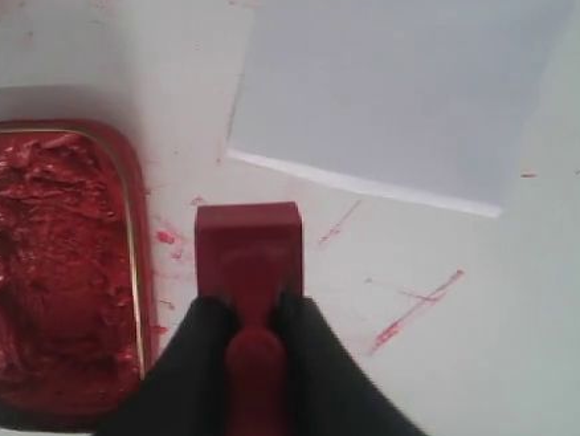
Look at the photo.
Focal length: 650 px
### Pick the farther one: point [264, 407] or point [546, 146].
Point [546, 146]

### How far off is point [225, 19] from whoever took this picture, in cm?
24.0 centimeters

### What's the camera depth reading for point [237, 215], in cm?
12.5 centimeters

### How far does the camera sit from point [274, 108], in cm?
24.8 centimeters

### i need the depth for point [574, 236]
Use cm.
25.3 centimeters

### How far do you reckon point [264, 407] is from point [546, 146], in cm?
18.1 centimeters

